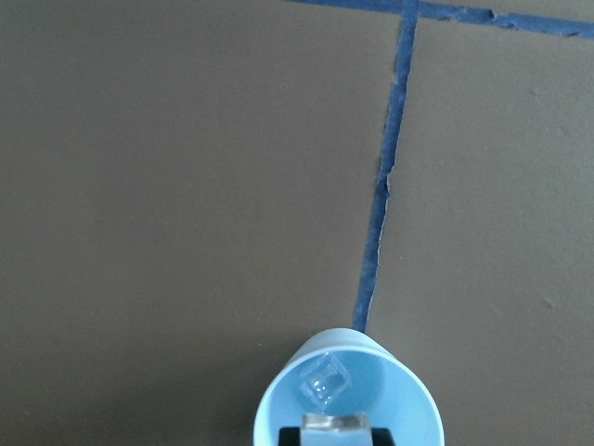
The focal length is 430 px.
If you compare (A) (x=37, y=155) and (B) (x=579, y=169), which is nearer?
(B) (x=579, y=169)

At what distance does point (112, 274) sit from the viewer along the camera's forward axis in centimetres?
26.7

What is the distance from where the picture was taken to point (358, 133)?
0.852ft

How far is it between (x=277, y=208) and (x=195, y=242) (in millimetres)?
55

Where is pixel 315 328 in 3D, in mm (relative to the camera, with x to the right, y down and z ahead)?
(10, 65, 259)

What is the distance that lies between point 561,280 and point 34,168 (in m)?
0.33

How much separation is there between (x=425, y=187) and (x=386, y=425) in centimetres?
13.6

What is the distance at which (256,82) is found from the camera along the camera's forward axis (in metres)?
0.26

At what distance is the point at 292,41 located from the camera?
263mm

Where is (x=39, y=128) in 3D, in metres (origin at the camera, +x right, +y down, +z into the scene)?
(-0.164, -0.059, 0.272)

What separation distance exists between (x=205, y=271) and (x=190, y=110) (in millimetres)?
101

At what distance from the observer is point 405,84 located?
10.18 inches

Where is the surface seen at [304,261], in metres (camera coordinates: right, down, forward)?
(0.004, 0.024, 0.260)

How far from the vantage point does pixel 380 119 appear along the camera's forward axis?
0.26 m

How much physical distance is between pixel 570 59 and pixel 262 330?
0.24 m

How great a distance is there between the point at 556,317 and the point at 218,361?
20.2cm

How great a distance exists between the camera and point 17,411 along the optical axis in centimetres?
26.9

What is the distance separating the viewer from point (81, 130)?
270 millimetres

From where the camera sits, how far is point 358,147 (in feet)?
0.85
